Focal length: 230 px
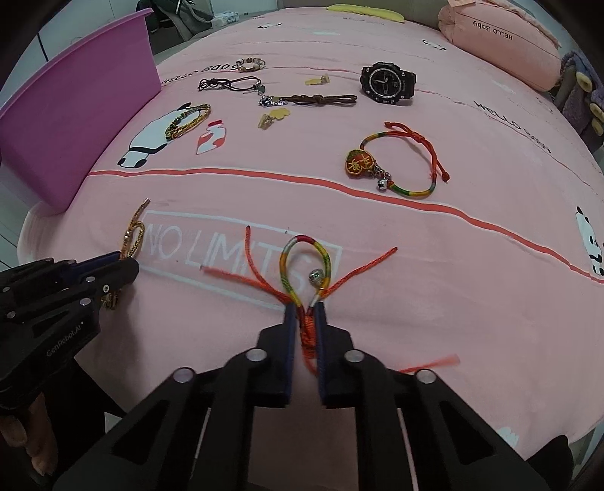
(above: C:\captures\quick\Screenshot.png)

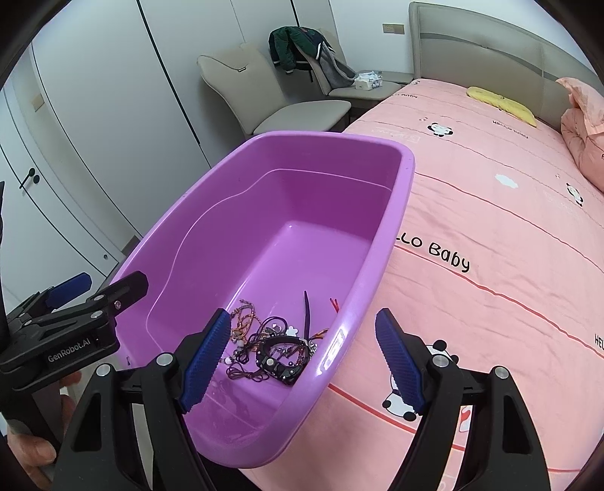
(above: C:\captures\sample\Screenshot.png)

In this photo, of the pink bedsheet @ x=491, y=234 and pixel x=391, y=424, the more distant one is the pink bedsheet @ x=491, y=234.
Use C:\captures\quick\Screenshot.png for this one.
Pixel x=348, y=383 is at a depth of 6.9 cm.
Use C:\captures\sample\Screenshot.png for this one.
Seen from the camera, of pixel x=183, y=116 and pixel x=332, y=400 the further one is pixel x=183, y=116.
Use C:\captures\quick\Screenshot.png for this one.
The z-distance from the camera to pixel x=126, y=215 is 15.2 cm.
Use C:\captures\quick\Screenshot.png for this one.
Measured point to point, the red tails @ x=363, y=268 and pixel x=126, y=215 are 19.0 cm apart.
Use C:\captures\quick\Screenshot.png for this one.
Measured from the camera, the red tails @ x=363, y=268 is 12.4 cm away.
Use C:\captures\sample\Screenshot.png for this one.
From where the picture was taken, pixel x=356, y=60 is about 138.1 cm away.
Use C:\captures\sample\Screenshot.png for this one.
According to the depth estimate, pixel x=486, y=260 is 31.7 cm from the camera.
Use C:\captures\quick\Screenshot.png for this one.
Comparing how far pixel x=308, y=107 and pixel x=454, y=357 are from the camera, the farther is pixel x=308, y=107.
